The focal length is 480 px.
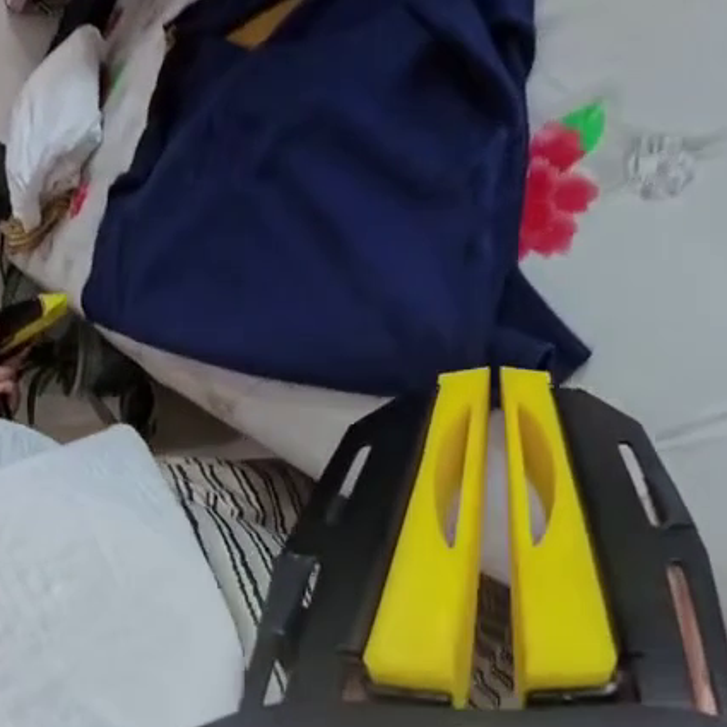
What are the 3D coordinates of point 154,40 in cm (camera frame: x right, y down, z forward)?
(-36.0, -51.2, 65.4)

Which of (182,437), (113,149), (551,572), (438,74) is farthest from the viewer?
(182,437)

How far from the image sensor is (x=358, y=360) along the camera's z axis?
287 millimetres

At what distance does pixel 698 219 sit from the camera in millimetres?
180

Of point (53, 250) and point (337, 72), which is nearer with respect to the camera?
point (337, 72)

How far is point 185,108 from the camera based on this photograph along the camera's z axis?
1.598ft

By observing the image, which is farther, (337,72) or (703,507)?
(337,72)

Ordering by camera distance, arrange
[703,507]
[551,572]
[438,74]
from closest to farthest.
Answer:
[551,572] < [703,507] < [438,74]

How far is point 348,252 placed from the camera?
0.298 metres

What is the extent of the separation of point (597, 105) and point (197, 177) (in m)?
0.354

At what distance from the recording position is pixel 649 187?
196mm

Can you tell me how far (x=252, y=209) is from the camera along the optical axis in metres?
0.369

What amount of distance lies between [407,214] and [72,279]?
2.208 ft

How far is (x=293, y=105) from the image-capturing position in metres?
0.357

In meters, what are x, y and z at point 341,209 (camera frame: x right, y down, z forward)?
(-0.017, -0.099, 0.306)

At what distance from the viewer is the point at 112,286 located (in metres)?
0.537

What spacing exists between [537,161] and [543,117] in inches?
1.12

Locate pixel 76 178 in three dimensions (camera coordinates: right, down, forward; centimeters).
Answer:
(-53.4, -33.0, 77.5)

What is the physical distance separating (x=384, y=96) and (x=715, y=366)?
0.266 metres

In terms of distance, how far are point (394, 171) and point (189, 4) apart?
1.777 feet

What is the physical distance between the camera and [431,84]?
0.277m

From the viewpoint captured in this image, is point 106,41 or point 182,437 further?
point 182,437

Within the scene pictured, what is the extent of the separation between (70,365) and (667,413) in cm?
176.0
